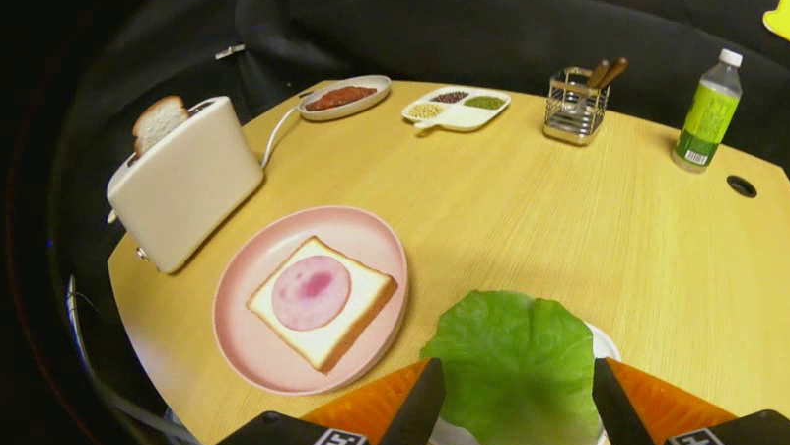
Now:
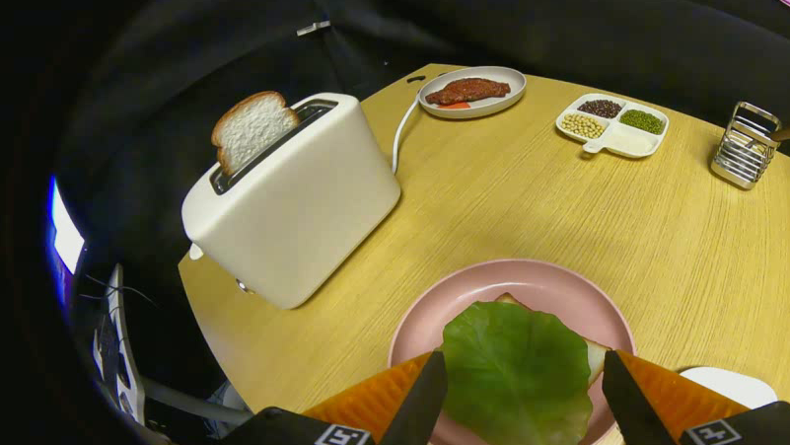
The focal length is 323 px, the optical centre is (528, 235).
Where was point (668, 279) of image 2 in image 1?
[475, 222]
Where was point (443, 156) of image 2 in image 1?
[306, 148]
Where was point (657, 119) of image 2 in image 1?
[500, 100]
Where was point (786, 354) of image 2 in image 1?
[631, 290]
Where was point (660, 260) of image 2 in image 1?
[469, 207]
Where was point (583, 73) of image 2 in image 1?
[446, 74]
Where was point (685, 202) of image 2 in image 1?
[509, 161]
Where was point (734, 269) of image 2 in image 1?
[554, 210]
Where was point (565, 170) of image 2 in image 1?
[401, 147]
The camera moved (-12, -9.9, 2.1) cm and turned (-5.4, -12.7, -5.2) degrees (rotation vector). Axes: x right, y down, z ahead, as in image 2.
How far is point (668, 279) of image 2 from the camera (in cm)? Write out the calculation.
In image 1: (475, 222)
Lens distortion: too large to triangulate
Depth by eye ≈ 30.3 cm
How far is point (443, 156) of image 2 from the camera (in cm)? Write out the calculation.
In image 1: (306, 148)
Lens distortion: too large to triangulate
Depth by eye ≈ 44.2 cm
